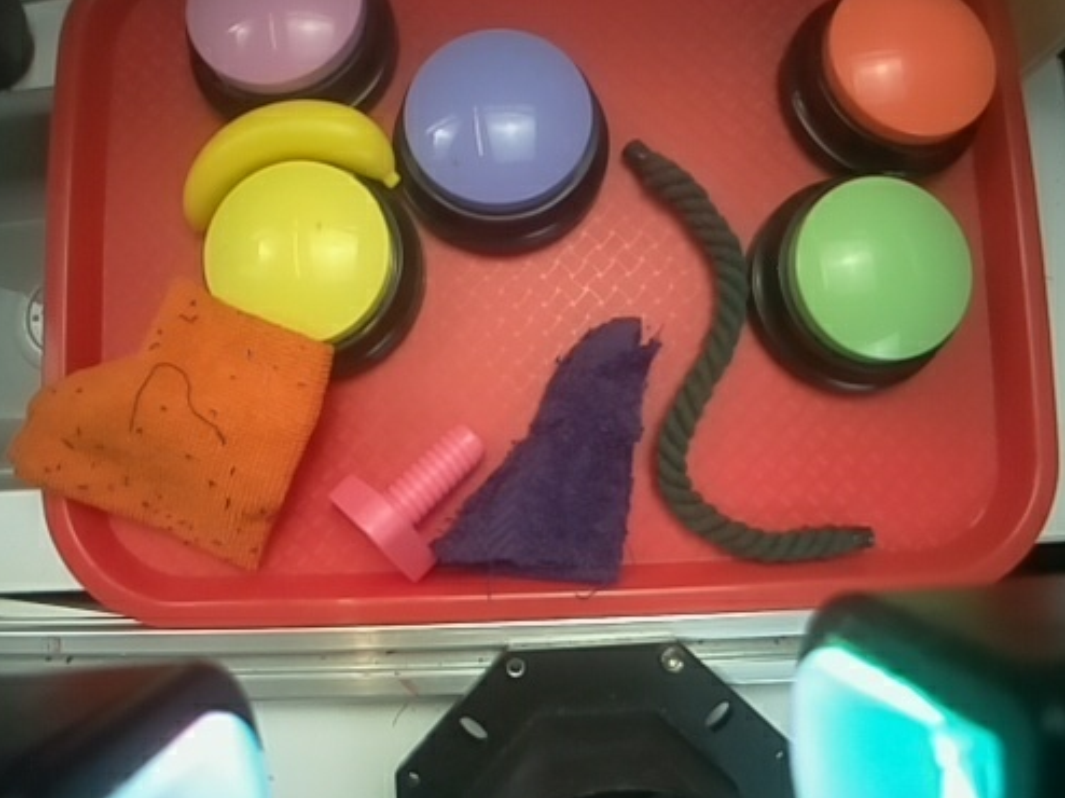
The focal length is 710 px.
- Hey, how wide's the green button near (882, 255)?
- about 7.1 cm
